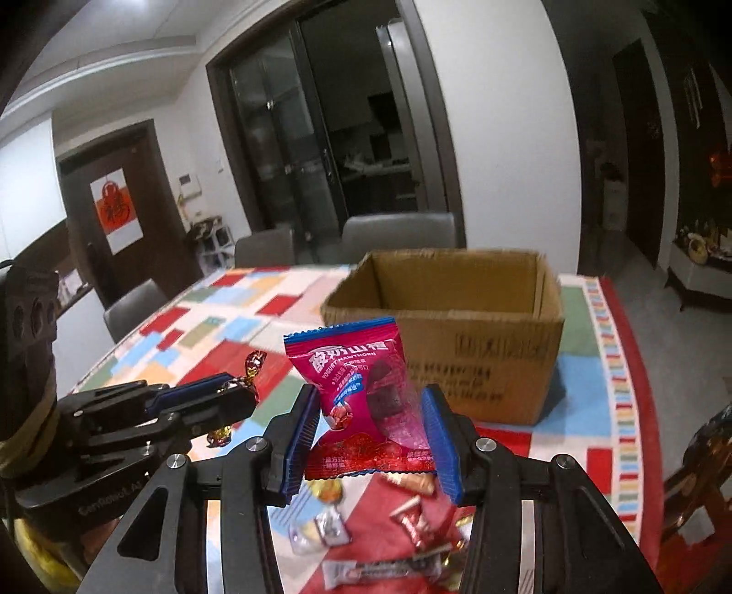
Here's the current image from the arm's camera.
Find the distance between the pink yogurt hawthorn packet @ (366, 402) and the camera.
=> roughly 4.1 in
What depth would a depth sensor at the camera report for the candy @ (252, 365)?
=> roughly 6.2 in
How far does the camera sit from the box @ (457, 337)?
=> roughly 9.1 in
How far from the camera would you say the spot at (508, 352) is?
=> roughly 8.6 in
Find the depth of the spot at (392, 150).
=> roughly 133.0 in
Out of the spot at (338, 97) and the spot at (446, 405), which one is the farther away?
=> the spot at (338, 97)
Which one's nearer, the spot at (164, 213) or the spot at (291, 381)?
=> the spot at (291, 381)
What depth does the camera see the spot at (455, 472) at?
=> roughly 2.6 in
